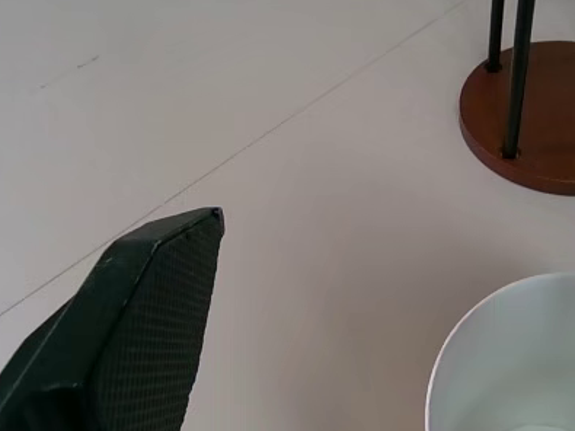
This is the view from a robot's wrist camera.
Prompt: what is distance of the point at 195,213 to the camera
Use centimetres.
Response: 10.2 cm

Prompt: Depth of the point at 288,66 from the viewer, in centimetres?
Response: 35.3 cm

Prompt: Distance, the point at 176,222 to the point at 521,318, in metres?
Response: 0.095 m

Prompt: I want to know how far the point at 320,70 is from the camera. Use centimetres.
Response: 34.4 cm

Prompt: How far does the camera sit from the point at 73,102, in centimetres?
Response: 37.8 cm

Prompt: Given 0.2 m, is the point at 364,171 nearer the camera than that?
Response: no

